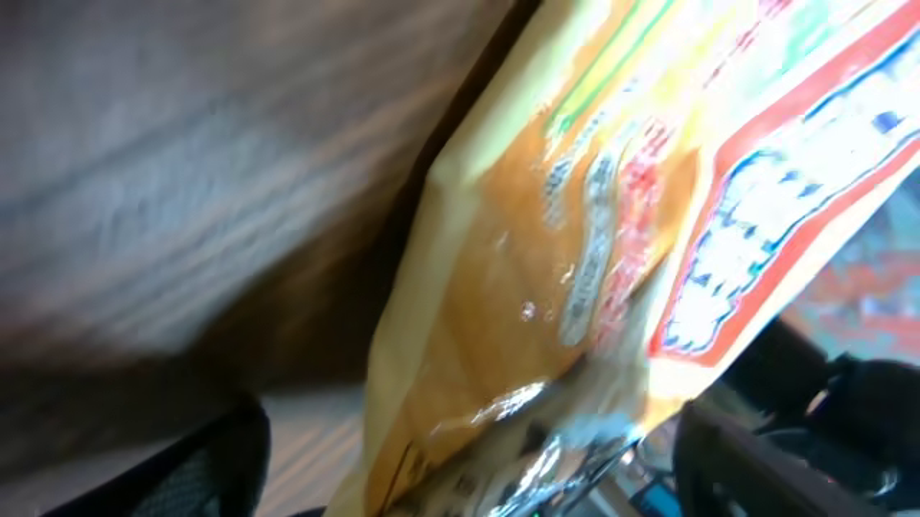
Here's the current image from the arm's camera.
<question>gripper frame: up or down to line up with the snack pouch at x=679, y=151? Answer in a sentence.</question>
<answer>Go up.</answer>
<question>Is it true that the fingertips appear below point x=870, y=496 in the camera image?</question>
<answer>No.</answer>
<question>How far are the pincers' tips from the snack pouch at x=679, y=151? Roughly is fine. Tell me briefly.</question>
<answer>Close to 7cm.</answer>
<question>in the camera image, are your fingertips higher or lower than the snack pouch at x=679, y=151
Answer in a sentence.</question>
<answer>In the camera image, the fingertips appear lower than the snack pouch at x=679, y=151.</answer>
